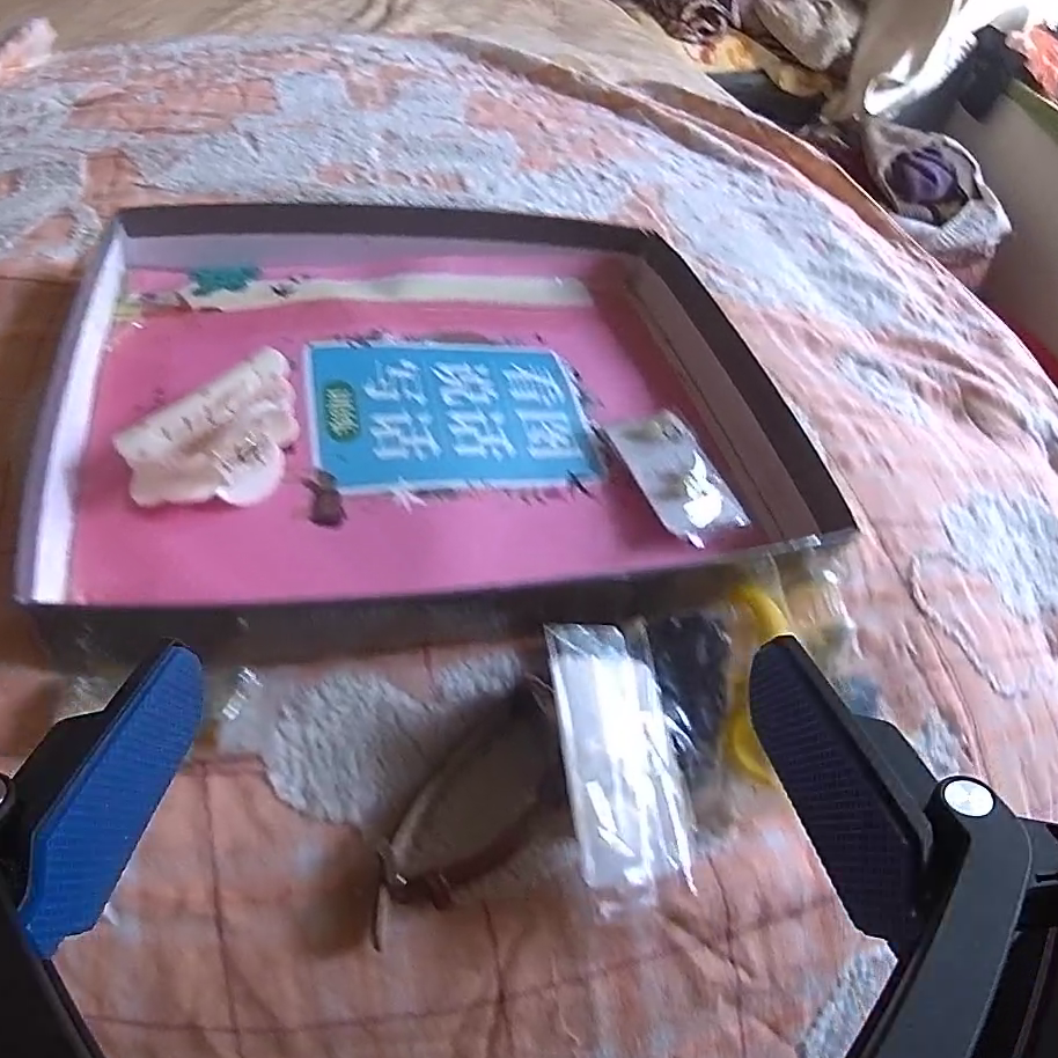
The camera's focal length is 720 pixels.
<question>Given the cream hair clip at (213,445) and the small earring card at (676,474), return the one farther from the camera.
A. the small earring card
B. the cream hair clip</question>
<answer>A.</answer>
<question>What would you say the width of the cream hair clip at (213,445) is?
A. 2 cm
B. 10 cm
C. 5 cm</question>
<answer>C.</answer>
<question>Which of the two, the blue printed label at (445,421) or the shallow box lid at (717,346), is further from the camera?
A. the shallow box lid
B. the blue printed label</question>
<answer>A.</answer>
